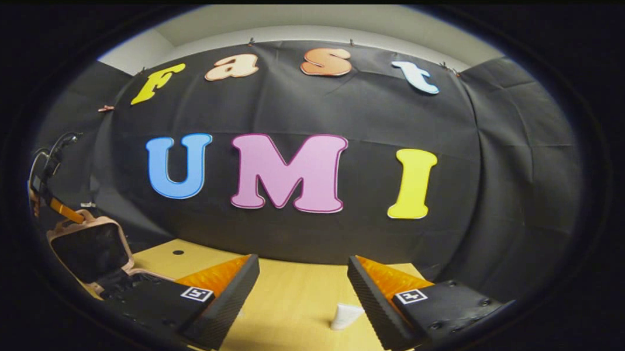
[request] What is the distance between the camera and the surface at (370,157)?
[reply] about 547 mm
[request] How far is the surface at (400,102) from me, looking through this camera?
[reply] about 529 mm
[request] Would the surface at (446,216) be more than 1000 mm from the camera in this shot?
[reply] nope
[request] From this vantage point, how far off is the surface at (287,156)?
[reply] about 550 mm
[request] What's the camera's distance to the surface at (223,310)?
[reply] about 52 mm
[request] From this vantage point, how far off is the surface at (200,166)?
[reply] about 560 mm
